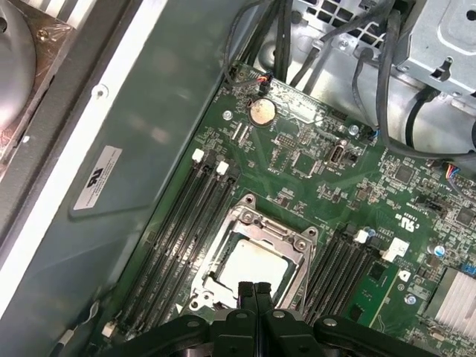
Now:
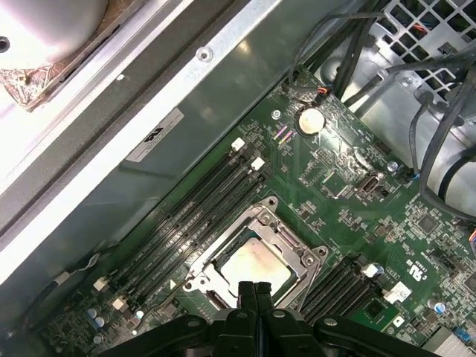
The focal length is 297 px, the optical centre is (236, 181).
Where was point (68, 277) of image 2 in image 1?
[72, 334]
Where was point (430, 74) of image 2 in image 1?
[361, 31]
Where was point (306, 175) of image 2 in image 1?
[274, 164]
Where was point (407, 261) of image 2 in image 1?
[396, 215]
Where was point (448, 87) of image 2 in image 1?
[382, 38]
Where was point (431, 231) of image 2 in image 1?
[409, 180]
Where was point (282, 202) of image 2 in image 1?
[259, 197]
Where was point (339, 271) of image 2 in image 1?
[333, 245]
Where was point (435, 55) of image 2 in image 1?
[359, 12]
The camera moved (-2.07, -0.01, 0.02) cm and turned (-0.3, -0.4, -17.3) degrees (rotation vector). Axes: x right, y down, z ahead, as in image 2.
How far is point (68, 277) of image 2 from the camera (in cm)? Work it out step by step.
In image 1: (72, 334)
Lens distortion: small
Corrected for the turn = (72, 334) rotated by (0.3, 0.4, 17.3) degrees = (37, 276)
Parallax in x = 37 − 68 = -31 px
Pixels from centre = 37 − 236 = -199 px
Depth = (focal length × move right − pixels from centre × move ahead) / parallax = (297 × (-2.07) − (-199) × 0.02) / (-31) = (-614.79 − (-3.98)) / (-31) = -610.81 / (-31) = 19.7 cm
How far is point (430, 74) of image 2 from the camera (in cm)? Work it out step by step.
In image 1: (361, 31)
Lens distortion: small
Corrected for the turn = (361, 31) rotated by (0.3, 0.4, 17.3) degrees = (403, 73)
Parallax in x = 403 − 430 = -27 px
Pixels from centre = 403 − 236 = 167 px
Depth = (focal length × move right − pixels from centre × move ahead) / parallax = (297 × (-2.07) − 167 × 0.02) / (-27) = (-614.79 − 3.34) / (-27) = -618.13 / (-27) = 22.9 cm
